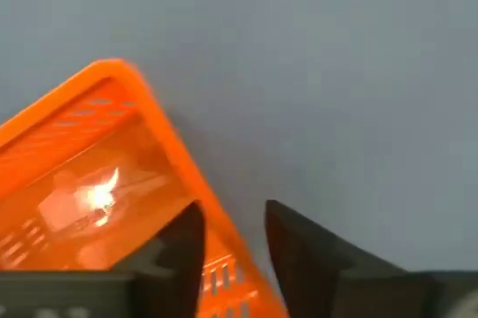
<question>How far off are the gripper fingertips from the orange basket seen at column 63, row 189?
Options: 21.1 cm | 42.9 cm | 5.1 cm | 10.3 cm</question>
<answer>10.3 cm</answer>
